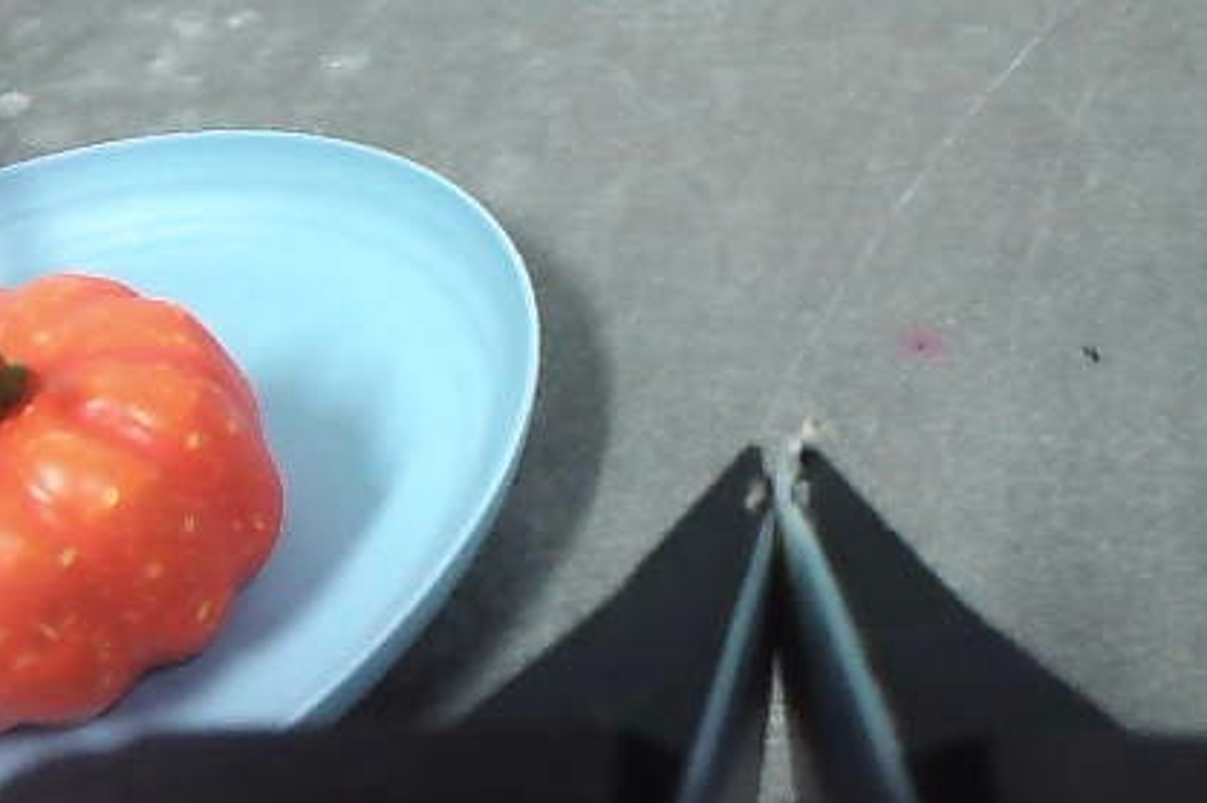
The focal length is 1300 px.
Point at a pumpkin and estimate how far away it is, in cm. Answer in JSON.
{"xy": [38, 501], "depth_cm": 20.0}
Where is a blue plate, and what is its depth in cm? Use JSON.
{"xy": [428, 290], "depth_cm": 30.2}
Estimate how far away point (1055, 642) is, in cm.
22.8
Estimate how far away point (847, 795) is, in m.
0.090
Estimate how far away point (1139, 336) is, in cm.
28.5
